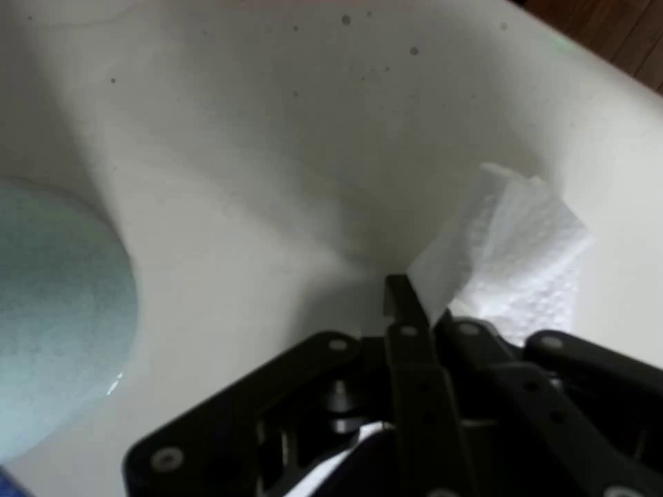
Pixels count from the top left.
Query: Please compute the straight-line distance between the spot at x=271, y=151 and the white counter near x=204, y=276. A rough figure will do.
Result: 5 centimeters
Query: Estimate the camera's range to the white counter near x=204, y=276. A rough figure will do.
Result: 17 centimeters
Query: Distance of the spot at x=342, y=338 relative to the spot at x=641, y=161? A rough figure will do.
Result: 12 centimeters
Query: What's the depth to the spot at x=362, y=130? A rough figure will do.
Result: 17 centimeters
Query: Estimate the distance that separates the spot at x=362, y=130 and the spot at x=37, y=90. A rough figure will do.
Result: 11 centimeters
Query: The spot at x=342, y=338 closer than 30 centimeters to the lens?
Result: yep
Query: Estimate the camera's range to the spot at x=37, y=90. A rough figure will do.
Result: 17 centimeters
